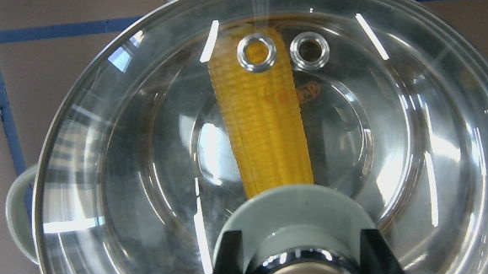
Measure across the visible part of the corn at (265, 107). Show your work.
Physical size ≈ 4.7 cm
Opposite edges: (223, 118), (298, 99)
Size in pixels = √((298 - 223)² + (118 - 99)²) = 77 px
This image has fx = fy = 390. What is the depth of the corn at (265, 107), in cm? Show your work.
Depth = focal length · physical size / size in pixels = 390 · 4.7 / 77 = 23.8 cm
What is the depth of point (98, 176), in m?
0.203
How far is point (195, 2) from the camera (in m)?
0.180
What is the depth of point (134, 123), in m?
0.218
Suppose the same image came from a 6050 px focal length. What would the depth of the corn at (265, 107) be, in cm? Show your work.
Depth = focal length · physical size / size in pixels = 6050 · 4.7 / 77 = 369.3 cm
